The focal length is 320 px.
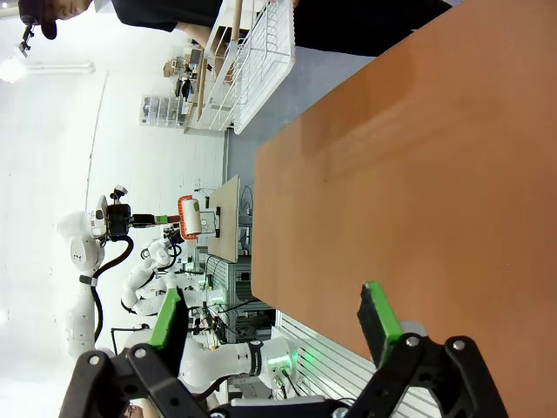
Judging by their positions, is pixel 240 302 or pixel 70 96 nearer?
pixel 240 302

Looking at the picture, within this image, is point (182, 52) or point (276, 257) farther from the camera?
point (182, 52)

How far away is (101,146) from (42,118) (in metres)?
0.853

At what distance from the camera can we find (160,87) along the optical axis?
333.0cm

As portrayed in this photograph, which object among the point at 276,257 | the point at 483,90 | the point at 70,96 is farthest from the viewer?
the point at 70,96

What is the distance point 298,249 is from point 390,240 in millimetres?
391

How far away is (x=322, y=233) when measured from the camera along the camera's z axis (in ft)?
2.547

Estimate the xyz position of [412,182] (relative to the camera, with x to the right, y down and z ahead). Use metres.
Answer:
(0.224, -0.055, 0.497)

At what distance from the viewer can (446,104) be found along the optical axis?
0.422m

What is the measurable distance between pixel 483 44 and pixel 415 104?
170 mm

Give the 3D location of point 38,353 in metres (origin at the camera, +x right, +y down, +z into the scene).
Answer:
(-2.636, 1.512, 2.488)

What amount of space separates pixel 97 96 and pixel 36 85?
33.59 inches

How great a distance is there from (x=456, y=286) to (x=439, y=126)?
0.804ft

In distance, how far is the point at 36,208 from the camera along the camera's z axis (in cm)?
264.5

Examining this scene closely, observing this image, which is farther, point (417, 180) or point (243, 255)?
point (243, 255)

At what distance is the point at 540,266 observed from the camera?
27.0 cm

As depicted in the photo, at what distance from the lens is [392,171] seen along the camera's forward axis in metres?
0.543

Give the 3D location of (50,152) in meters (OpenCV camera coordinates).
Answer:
(-2.483, -0.678, 2.752)

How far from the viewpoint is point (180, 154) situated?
11.127 ft

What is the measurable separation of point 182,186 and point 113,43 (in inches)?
72.47

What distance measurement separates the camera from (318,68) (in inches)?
88.81

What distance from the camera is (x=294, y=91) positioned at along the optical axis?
8.580 ft

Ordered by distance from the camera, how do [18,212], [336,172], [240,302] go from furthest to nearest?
1. [18,212]
2. [240,302]
3. [336,172]
